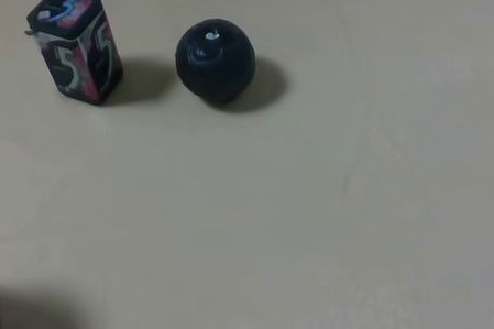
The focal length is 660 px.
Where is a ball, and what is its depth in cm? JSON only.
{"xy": [217, 61], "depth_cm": 46.6}
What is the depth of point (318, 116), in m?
0.481
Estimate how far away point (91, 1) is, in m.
0.468
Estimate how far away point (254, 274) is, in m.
0.404
